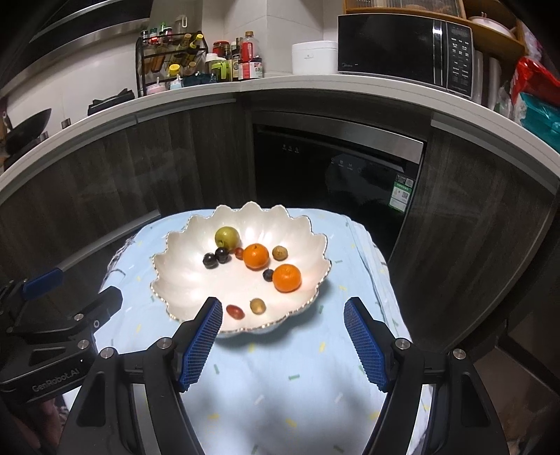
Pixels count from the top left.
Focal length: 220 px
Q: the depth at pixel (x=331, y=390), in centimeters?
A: Approx. 21.4 centimetres.
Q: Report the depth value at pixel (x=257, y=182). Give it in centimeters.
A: Approx. 84.0 centimetres.
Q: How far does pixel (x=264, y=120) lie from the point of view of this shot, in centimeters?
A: Approx. 64.8 centimetres.
